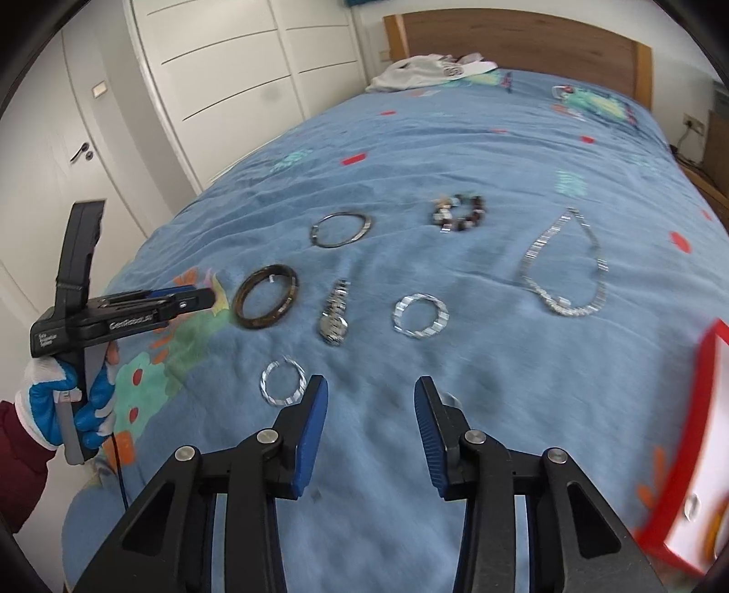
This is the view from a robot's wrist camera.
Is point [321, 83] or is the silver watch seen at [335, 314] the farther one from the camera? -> point [321, 83]
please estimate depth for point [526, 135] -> 427 mm
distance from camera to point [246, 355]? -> 230 mm
